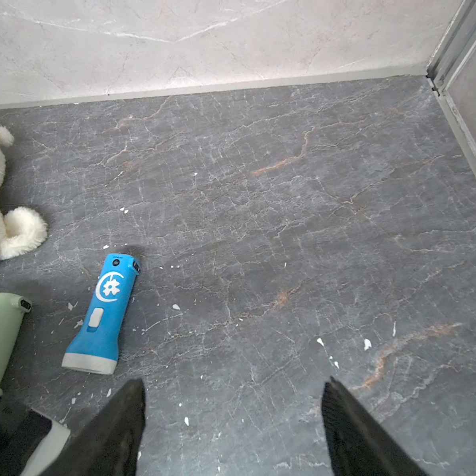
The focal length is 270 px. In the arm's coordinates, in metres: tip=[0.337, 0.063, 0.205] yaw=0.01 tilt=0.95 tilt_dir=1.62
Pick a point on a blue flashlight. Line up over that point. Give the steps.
Blue flashlight: pixel (104, 315)
Going straight down, the gripper lands at: (248, 391)
Offset right in the picture ≈ -0.143 m
Offset up in the picture ≈ 0.062 m
Picture right, in the arm's axes = (cos(yaw), sin(yaw)) = (cos(0.01), sin(0.01)) = (1.000, 0.010)
Picture up, in the arm's axes = (-sin(yaw), cos(yaw)) = (-0.010, 1.000)
Move = offset right · picture right + offset up · picture up = -0.143 · (1.000, 0.010) + 0.062 · (-0.010, 1.000) = (-0.144, 0.061) m
Target = tip + move = (0.337, 0.063) + (-0.144, 0.061) = (0.193, 0.124) m
Length of the move = √((-0.144)² + 0.061²) = 0.156 m
Lined up before moving (within 0.02 m)? 0.156 ≥ 0.02, so no
